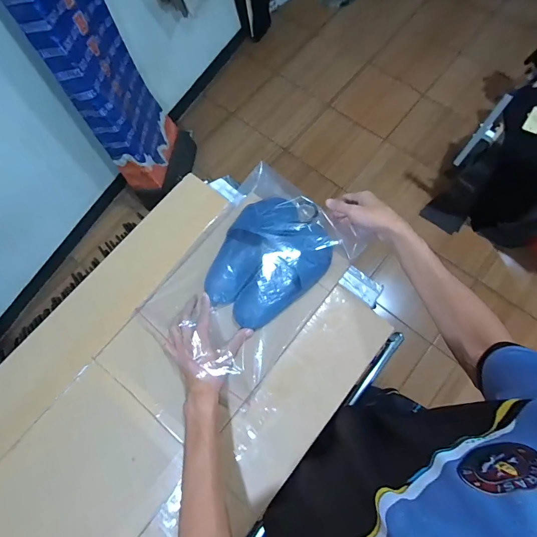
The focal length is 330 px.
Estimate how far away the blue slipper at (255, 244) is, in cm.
60.8
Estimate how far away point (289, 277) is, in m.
0.554
